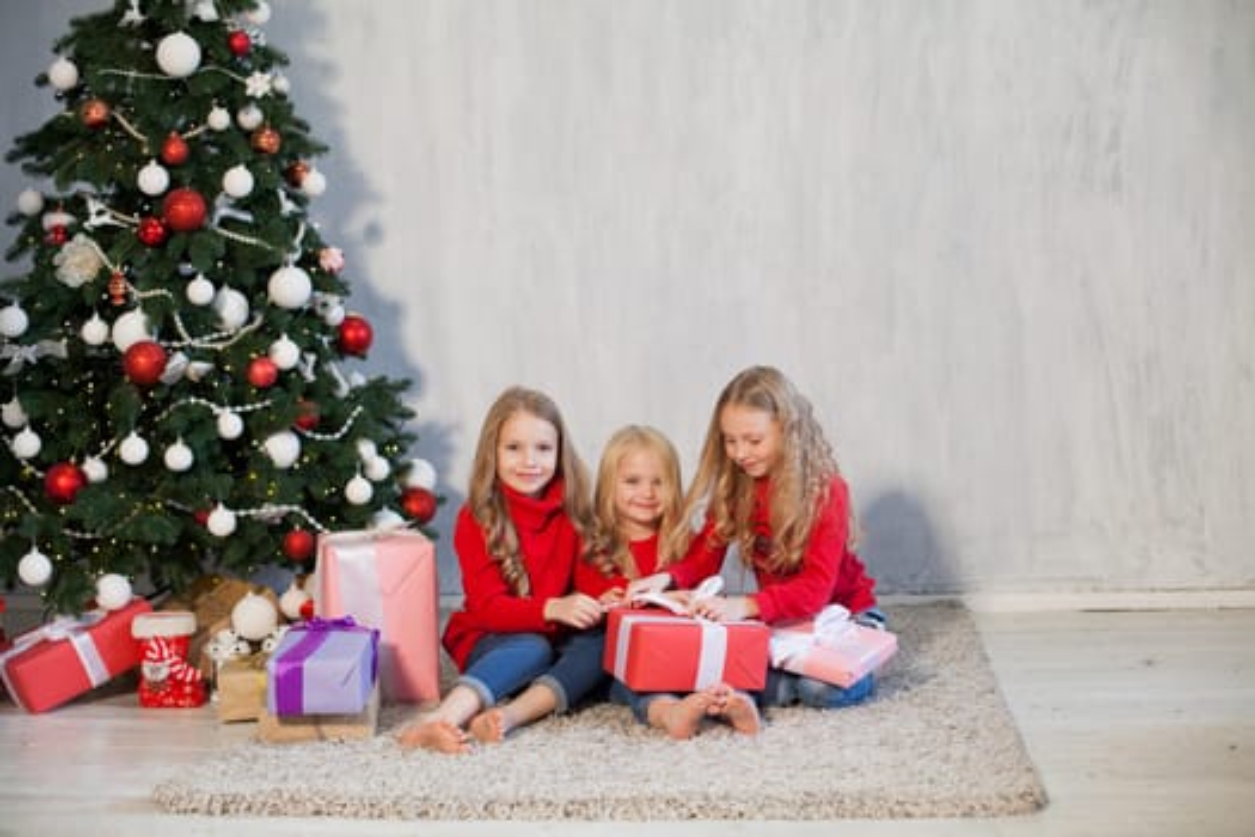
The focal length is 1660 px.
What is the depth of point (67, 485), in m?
3.434
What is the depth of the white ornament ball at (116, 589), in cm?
341.2
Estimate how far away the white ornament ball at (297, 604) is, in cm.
349.2
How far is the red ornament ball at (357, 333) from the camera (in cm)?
371.3
